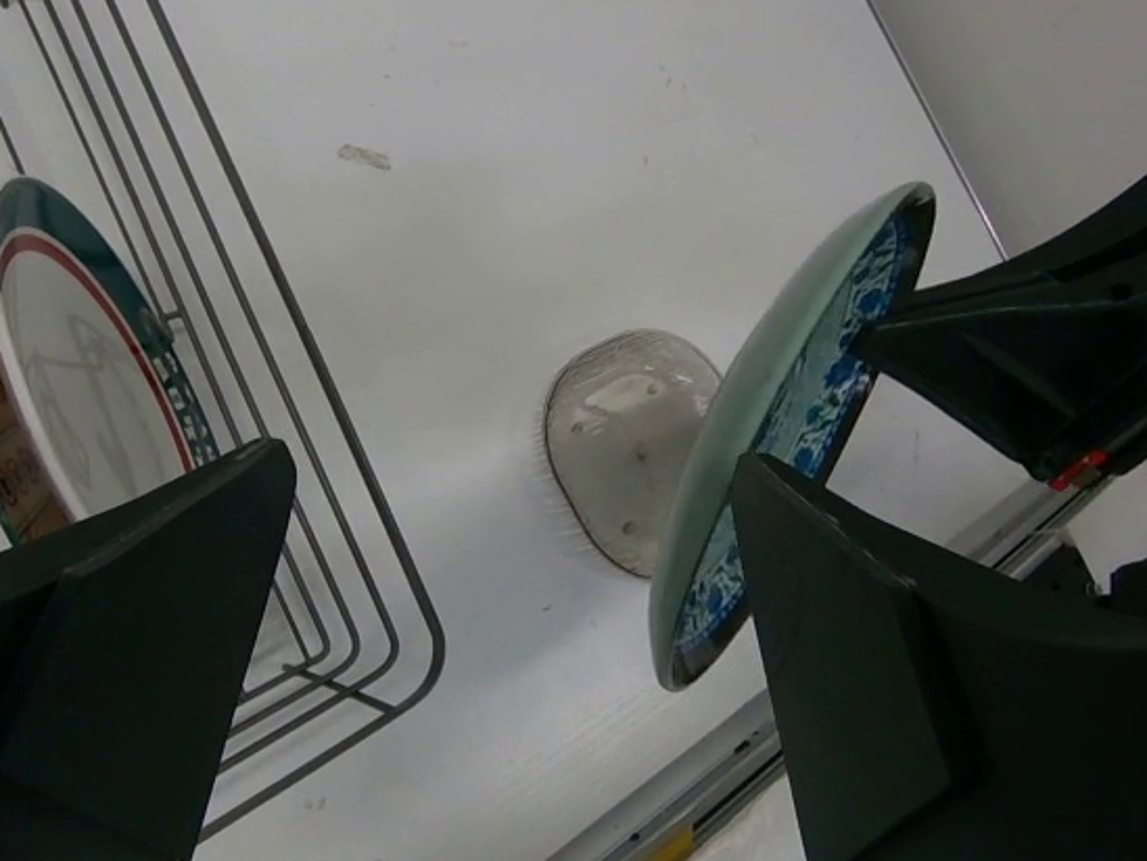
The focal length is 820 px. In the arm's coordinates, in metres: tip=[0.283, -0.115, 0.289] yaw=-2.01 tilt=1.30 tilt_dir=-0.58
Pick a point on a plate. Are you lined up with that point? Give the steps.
Plate: pixel (92, 368)
Where the gripper would land if lowered vertically: (263, 603)
Gap right in the image ≈ -0.083 m
Gap up in the image ≈ 0.069 m
Image right, in the arm's axes = (cos(yaw), sin(yaw)) = (cos(-2.01), sin(-2.01)) = (-0.425, -0.905)
Image up, in the arm's axes = (-sin(yaw), cos(yaw)) = (0.905, -0.425)
Move = gap right · image right + gap up · image up = -0.083 · (-0.425, -0.905) + 0.069 · (0.905, -0.425) = (0.098, 0.046) m
Goal = tip + move = (0.283, -0.115) + (0.098, 0.046) = (0.381, -0.069) m
Distance to move = √(0.098² + 0.046²) = 0.108 m
Lined up (within 0.02 m)? 0.108 ≥ 0.02, so no
